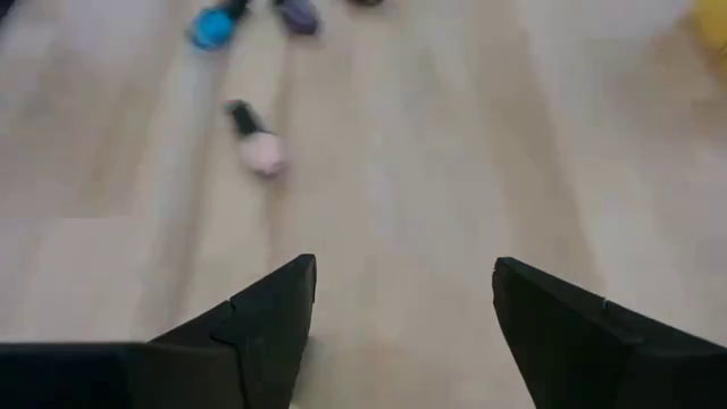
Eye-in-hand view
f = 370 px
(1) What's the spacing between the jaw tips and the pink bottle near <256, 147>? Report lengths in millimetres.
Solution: The gap is 153 mm.
